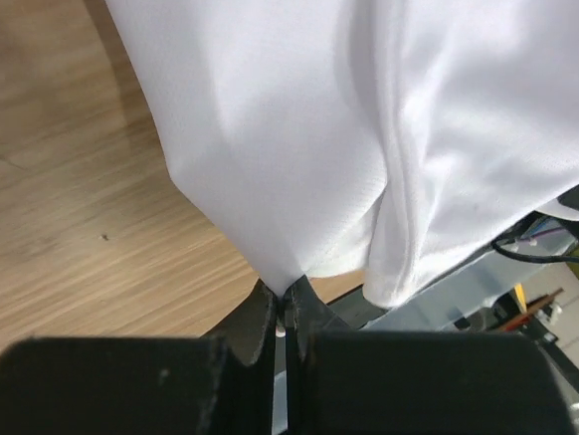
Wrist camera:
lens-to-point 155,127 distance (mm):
117
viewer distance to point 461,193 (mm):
163
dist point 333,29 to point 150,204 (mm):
84
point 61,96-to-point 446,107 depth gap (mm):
48
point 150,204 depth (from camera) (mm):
139
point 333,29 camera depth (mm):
115
